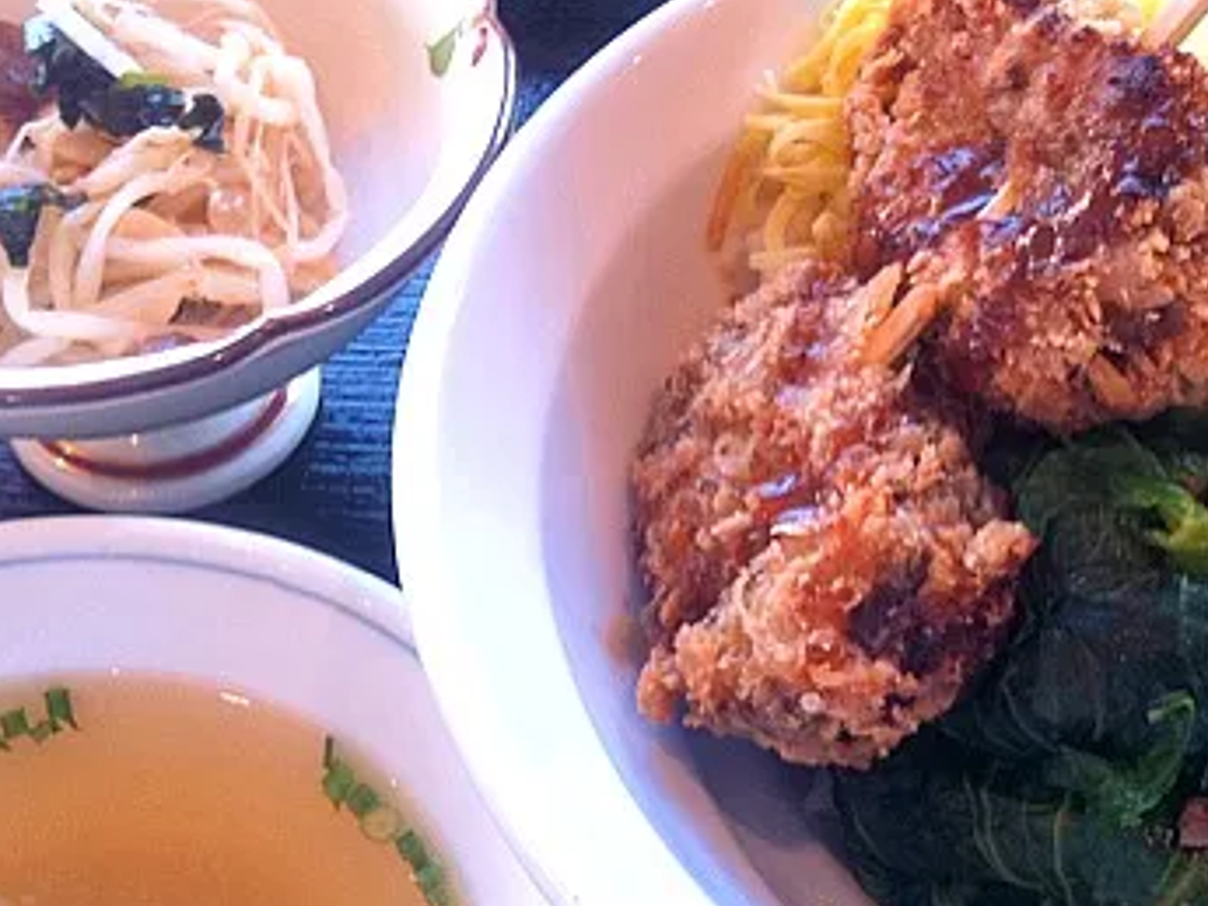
What depth does the camera see the fried chicken piece located at (814, 533) at?
A) 144 mm B) 1296 mm C) 300 mm D) 623 mm

C)

What's the grasp width for the fried chicken piece located at (814, 533)?
A) 33 mm B) 61 mm

B)

The fried chicken piece located at (814, 533) is how far from the enoki mushroom salad located at (99, 180)?
A) 167 mm B) 54 mm C) 95 mm

A)

